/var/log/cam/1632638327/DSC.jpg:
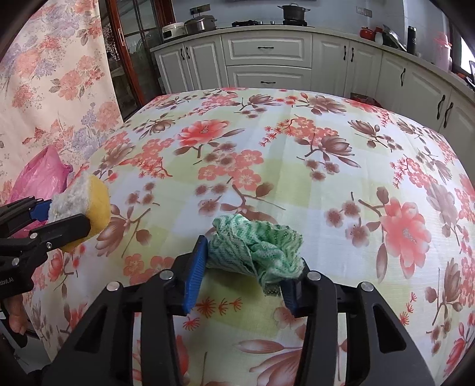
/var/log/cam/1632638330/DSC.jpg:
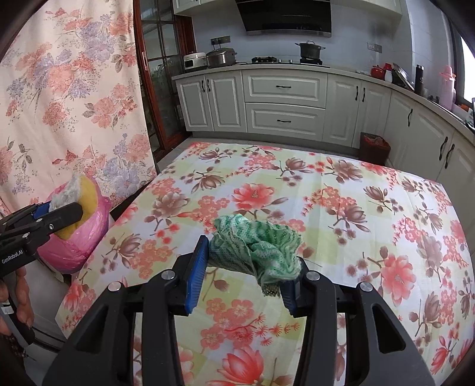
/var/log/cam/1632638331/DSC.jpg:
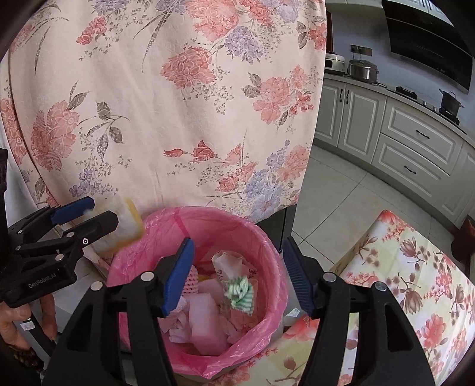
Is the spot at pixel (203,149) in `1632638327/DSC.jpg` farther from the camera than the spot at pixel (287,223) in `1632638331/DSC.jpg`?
No.
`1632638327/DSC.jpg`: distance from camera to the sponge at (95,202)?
10.6 cm.
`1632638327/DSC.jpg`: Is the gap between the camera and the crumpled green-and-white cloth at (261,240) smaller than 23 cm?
Yes.
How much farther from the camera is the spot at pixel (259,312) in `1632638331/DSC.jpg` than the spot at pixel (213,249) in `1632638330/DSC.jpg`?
14.7 cm.
